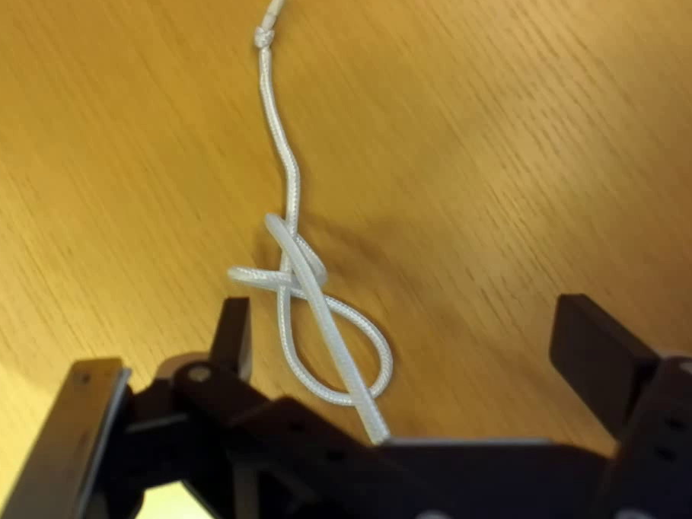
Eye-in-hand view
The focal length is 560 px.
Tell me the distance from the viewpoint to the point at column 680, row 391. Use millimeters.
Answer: roughly 106 mm
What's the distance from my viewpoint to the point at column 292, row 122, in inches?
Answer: roughly 11.7 in
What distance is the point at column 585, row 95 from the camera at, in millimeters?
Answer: roughly 292 mm
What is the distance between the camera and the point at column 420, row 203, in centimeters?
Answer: roughly 29.2 cm
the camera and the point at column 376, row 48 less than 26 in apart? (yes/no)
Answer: yes
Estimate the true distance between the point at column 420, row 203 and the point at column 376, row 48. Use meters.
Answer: roughly 0.086 m
